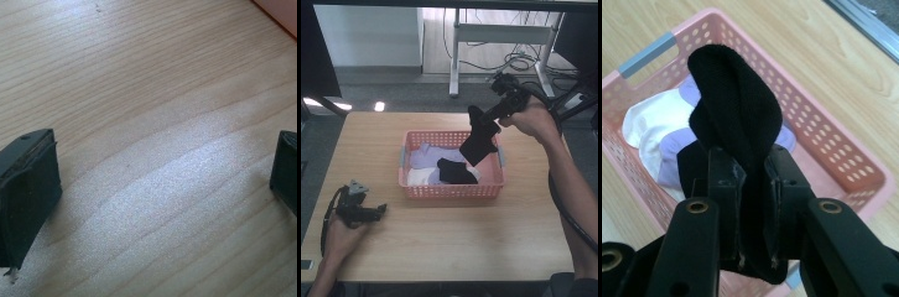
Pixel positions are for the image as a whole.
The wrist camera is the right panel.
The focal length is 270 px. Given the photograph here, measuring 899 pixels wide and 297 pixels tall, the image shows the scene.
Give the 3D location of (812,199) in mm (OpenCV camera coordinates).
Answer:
(17, 14, 77)

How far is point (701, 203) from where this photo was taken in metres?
0.073

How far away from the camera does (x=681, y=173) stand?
0.316m

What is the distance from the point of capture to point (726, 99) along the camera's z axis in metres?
0.098

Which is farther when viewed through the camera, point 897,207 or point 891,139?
point 891,139

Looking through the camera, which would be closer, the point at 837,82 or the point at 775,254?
the point at 775,254

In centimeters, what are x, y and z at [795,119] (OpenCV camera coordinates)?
(5.6, -3.6, 34.4)

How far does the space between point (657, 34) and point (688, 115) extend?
0.155 meters

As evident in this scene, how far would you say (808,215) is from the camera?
0.241ft

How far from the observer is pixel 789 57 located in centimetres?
40.3

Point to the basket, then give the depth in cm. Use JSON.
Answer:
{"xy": [857, 167], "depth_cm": 30.5}

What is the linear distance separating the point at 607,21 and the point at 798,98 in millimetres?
342

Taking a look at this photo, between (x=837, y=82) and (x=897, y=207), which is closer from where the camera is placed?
(x=897, y=207)

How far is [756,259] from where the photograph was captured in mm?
94

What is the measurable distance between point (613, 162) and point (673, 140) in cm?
9.2

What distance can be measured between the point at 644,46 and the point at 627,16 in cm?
6.8

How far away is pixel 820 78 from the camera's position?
0.394 metres

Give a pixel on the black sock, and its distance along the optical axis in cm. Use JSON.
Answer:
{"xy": [737, 117], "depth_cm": 9.7}

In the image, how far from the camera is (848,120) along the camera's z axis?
0.378 metres
